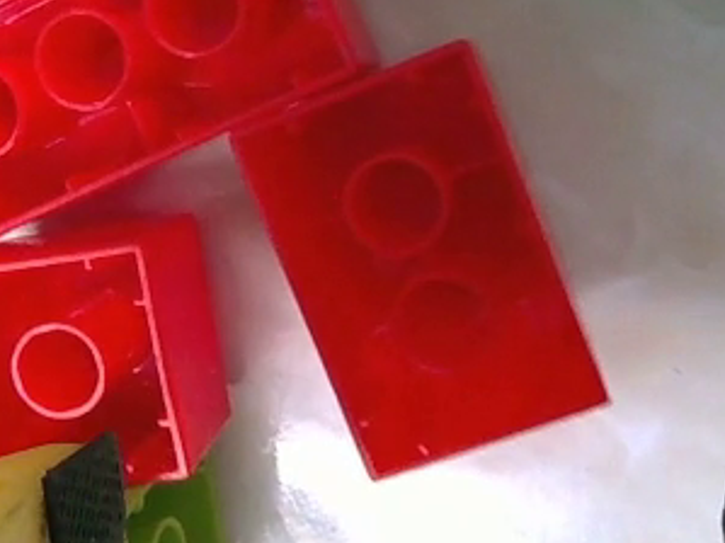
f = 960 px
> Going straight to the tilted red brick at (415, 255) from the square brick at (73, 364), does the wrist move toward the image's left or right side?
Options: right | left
right
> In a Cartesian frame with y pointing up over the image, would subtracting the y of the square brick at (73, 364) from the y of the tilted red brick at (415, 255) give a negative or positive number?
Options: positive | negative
positive
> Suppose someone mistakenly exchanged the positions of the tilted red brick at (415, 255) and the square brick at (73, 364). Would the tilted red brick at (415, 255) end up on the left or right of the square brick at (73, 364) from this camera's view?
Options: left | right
left
